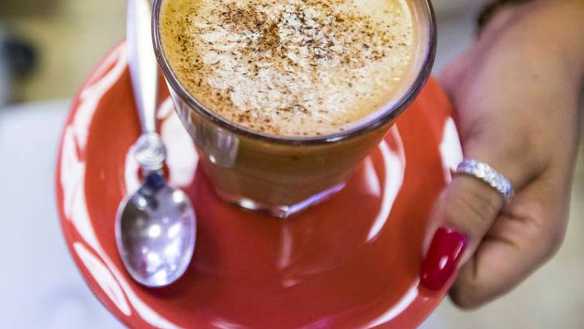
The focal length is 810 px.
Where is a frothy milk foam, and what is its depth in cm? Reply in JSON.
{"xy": [287, 29], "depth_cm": 26.1}
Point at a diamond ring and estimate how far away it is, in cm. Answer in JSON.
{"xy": [487, 176], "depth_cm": 26.6}
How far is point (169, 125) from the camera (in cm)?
30.3
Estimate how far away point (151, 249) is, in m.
0.268
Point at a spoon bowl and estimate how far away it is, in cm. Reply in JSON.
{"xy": [156, 232], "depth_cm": 27.1}
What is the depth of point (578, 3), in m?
0.318
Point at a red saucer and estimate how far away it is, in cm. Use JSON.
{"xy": [255, 252], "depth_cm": 27.9}
